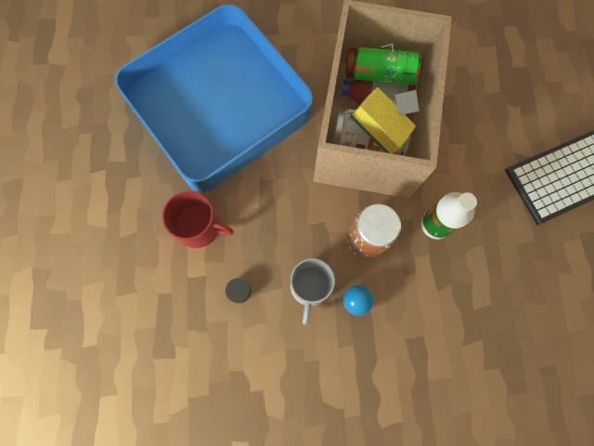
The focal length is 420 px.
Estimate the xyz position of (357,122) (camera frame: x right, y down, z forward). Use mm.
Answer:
(110, -182, 766)

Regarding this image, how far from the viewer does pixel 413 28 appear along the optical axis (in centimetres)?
80.8

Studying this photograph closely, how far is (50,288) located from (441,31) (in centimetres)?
89.0

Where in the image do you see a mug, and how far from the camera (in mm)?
[311, 283], 822 mm

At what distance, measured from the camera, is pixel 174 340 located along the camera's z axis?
79.8 cm

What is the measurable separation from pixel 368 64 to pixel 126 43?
54.6 cm

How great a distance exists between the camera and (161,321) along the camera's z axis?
805 mm

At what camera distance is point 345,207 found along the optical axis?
86.4cm

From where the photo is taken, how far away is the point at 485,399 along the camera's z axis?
2.556 ft

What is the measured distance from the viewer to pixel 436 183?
0.879 m

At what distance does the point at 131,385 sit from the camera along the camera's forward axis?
778 mm

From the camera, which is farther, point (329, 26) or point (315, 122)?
point (329, 26)

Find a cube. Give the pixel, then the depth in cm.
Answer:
[406,102], 76.0 cm

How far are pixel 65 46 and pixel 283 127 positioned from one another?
540 mm

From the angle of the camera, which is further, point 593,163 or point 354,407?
point 593,163

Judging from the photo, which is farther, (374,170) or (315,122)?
(315,122)

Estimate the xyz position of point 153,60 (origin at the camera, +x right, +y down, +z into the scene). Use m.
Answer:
(-0.307, -0.346, 0.906)

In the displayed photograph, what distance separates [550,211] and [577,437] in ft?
1.372

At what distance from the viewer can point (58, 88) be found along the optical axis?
0.922 m

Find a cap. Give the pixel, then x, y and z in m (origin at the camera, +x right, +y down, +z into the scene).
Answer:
[238, 291], at (-0.110, 0.127, 0.791)

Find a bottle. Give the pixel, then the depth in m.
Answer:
[448, 215], 0.736 m
